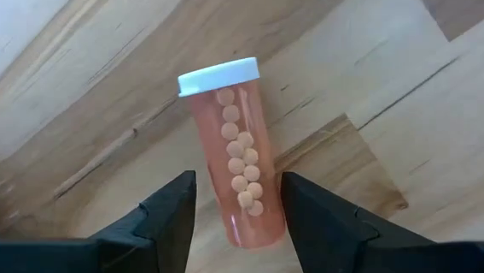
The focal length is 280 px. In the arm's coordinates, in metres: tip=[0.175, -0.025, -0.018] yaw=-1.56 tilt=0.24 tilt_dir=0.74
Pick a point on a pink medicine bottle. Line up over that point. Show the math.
Pink medicine bottle: pixel (238, 159)
Where the gripper would land: (245, 184)
Offset right in the image: about -0.001 m
Offset up in the image: about 0.014 m
Image right, in the arm's axes = (cos(yaw), sin(yaw)) = (cos(-1.56), sin(-1.56)) = (0.011, -1.000)
Image up, in the arm's axes = (-sin(yaw), cos(yaw)) = (1.000, 0.011)
Move = offset right * image right + offset up * image up = -0.001 * (0.011, -1.000) + 0.014 * (1.000, 0.011) = (0.014, 0.001) m
Goal = tip + move = (0.175, -0.025) + (0.014, 0.001) = (0.189, -0.024) m
Length of the move = sqrt(0.014^2 + 0.001^2) = 0.014 m
Already lined up (within 0.02 m)? 0.014 < 0.02, so yes
